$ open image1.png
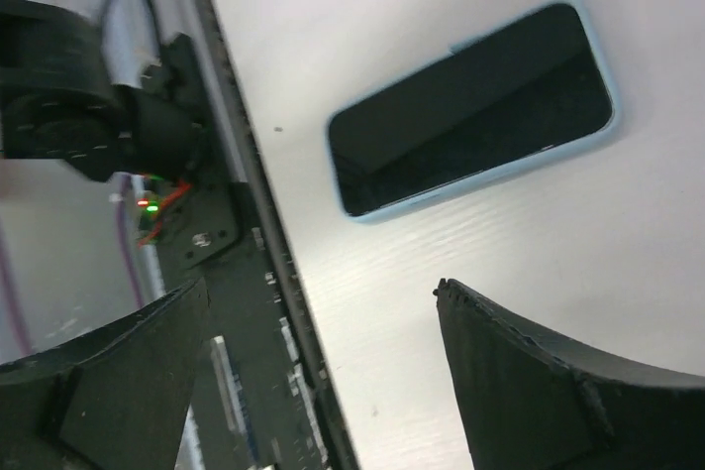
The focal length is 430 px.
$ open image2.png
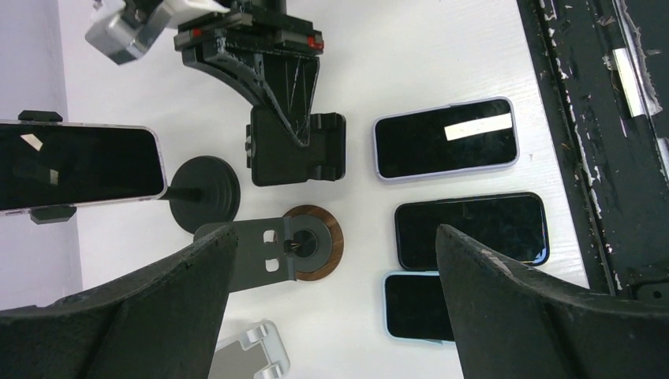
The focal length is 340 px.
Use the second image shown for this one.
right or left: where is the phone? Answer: Right
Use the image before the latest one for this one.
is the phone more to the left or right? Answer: Right
